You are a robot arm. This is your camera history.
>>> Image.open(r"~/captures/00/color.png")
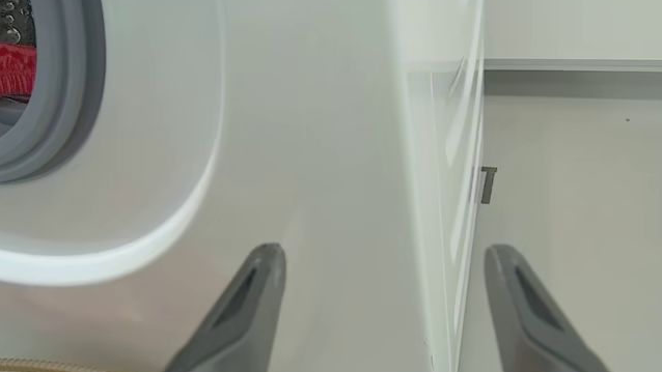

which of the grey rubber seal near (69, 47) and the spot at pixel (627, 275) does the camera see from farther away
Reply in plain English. Of the grey rubber seal near (69, 47) and the spot at pixel (627, 275), the one sitting further away is the spot at pixel (627, 275).
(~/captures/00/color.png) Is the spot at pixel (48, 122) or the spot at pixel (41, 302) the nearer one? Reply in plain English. Between the spot at pixel (48, 122) and the spot at pixel (41, 302), the one that comes first in depth is the spot at pixel (48, 122).
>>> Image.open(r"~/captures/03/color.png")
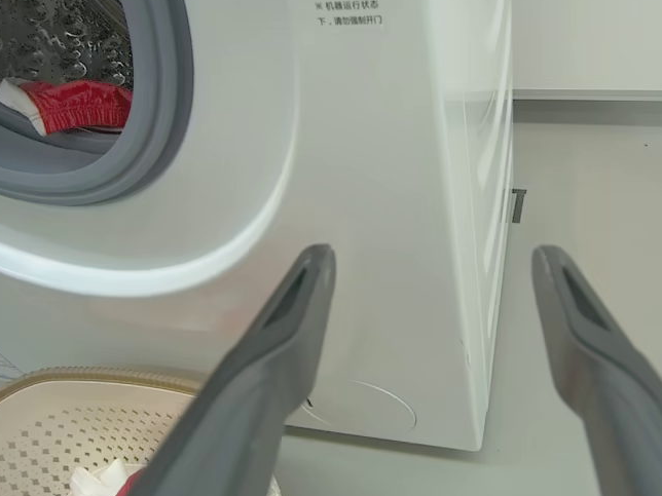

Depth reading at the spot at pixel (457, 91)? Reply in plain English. The z-distance from the camera to the spot at pixel (457, 91) is 27.1 centimeters.
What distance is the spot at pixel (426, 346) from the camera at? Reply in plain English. The spot at pixel (426, 346) appears at a camera distance of 37.5 centimeters.
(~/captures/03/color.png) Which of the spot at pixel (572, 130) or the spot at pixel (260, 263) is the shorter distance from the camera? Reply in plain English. Comparing how far the spot at pixel (572, 130) and the spot at pixel (260, 263) are from the camera, the nearer is the spot at pixel (260, 263).
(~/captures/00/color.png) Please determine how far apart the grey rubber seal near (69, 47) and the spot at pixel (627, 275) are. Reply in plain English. The direct distance between the grey rubber seal near (69, 47) and the spot at pixel (627, 275) works out to 60.9 centimeters.
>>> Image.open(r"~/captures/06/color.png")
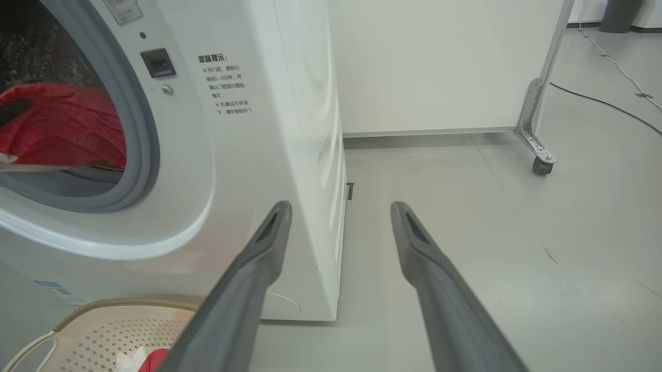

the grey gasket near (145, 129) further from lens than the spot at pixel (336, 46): nope
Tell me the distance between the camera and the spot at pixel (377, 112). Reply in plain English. The estimated depth of the spot at pixel (377, 112) from the camera is 88.9 centimeters.
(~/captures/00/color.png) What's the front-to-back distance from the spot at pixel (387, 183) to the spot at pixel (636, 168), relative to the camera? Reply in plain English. Measured from the camera, the spot at pixel (636, 168) sits behind the spot at pixel (387, 183) by 51.3 centimeters.
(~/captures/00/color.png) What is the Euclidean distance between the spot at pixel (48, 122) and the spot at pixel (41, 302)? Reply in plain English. As the crow flies, the spot at pixel (48, 122) to the spot at pixel (41, 302) is 17.5 centimeters.
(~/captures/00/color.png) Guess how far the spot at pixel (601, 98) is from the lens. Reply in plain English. Seen from the camera, the spot at pixel (601, 98) lies at a depth of 93.7 centimeters.
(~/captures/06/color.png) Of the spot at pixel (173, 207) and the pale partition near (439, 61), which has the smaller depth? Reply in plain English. From the camera's viewpoint, the closer of the spot at pixel (173, 207) and the pale partition near (439, 61) is the spot at pixel (173, 207).
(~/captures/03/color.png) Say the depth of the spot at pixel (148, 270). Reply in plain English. The estimated depth of the spot at pixel (148, 270) from the camera is 43.3 centimeters.
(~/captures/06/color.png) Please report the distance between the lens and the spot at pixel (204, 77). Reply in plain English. The depth of the spot at pixel (204, 77) is 19.8 centimeters.
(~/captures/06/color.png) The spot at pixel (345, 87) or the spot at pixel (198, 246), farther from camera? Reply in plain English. Checking the spot at pixel (345, 87) against the spot at pixel (198, 246), the farther from the camera turns out to be the spot at pixel (345, 87).
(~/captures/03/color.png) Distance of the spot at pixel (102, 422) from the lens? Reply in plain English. The camera depth at the spot at pixel (102, 422) is 54.6 centimeters.
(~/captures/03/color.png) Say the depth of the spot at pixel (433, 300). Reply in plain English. From where the picture was taken, the spot at pixel (433, 300) is about 33.5 centimeters away.
